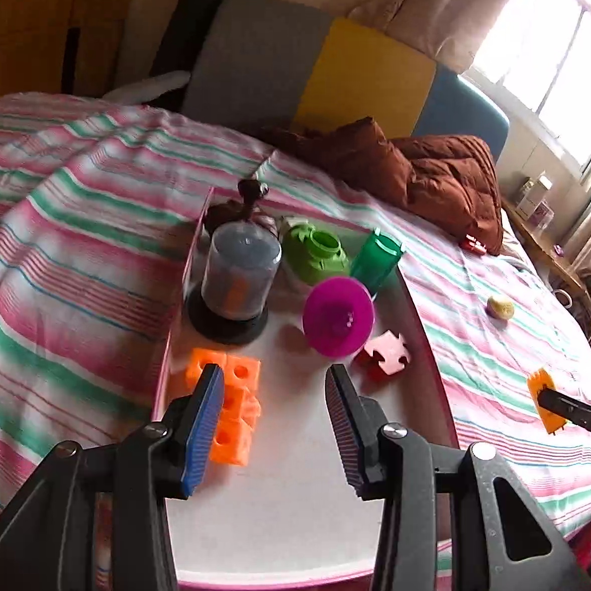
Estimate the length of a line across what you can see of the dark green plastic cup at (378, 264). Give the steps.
Physical size ≈ 3.4 cm
Edges: (359, 251), (391, 273)
Size in the image = √((391 − 359)² + (273 − 251)²) = 39 px
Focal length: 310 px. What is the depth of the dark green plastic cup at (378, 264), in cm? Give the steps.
Distance = focal length × physical size / size in the image = 310 × 3.4 / 39 = 27.0 cm
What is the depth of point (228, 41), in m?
0.755
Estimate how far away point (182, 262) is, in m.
0.243
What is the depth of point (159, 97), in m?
0.797
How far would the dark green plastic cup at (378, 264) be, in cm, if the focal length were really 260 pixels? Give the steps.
Distance = focal length × physical size / size in the image = 260 × 3.4 / 39 = 22.7 cm
